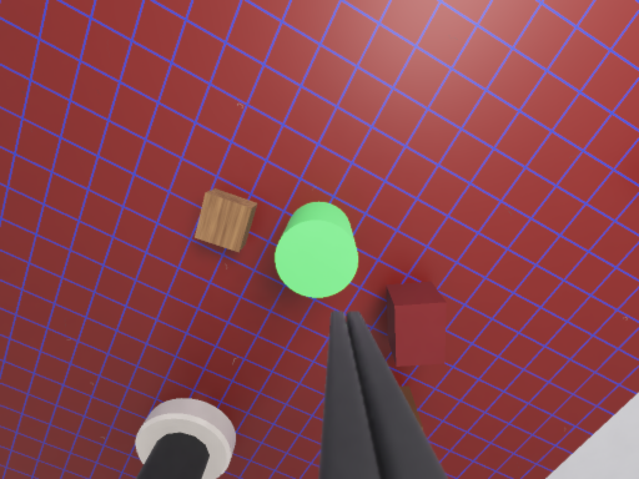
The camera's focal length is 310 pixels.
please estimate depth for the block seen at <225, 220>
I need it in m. 0.219 m
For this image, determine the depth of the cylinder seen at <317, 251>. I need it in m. 0.185 m
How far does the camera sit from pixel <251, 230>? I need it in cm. 24.1 cm
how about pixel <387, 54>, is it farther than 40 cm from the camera No
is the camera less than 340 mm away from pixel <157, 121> Yes
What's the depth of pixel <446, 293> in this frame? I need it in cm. 25.4 cm
